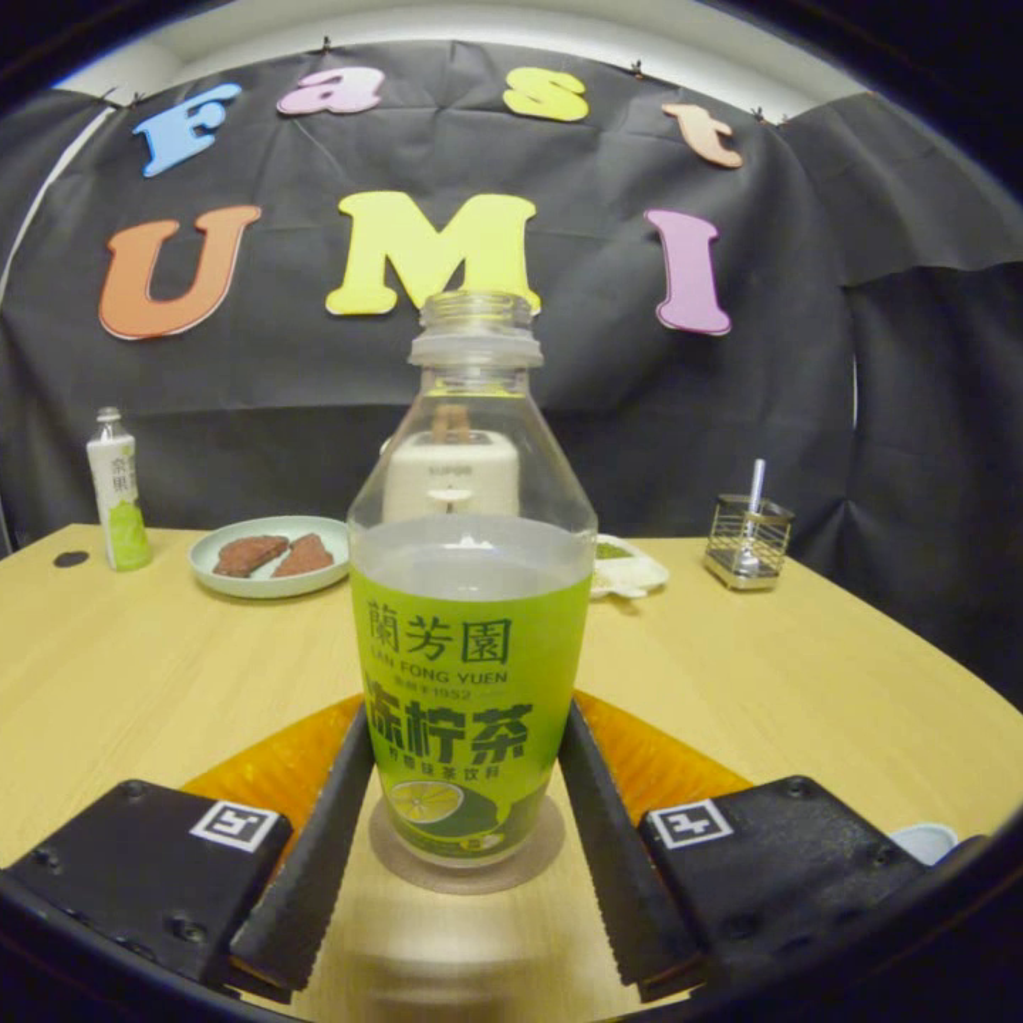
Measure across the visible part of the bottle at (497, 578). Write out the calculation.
Actual size ≈ 5.1 cm
Edges: (353, 578), (588, 578)
Apparent size = 588 - 353 = 235 px
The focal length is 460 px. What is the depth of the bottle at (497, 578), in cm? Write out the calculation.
Depth = focal length · actual size / apparent size = 460 · 5.1 / 235 = 10.0 cm
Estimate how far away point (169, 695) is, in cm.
23.4
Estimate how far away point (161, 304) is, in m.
0.520
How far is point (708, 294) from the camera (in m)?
0.614
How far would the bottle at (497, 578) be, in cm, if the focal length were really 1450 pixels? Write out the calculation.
Depth = focal length · actual size / apparent size = 1450 · 5.1 / 235 = 31.5 cm
